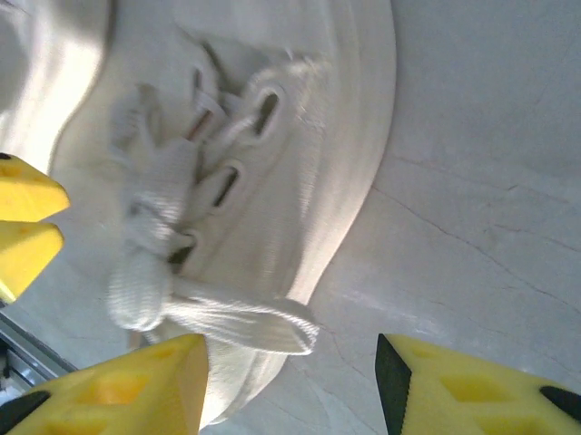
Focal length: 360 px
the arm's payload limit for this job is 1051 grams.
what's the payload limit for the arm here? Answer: the payload limit is 1051 grams.
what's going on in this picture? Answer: yellow gripper fingers hover around a pale canvas shoe with tied laces on a grey, veined surface, with part of another pale item at the upper left.
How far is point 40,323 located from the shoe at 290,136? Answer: I'd say 0.364 meters.
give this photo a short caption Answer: gripper over a pale lace-up shoe
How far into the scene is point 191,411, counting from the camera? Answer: Its depth is about 0.081 meters.
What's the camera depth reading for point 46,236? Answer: I'd say 0.177 meters.
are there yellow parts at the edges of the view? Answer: yes, yellow gripper fingers show at the left and bottom edges.
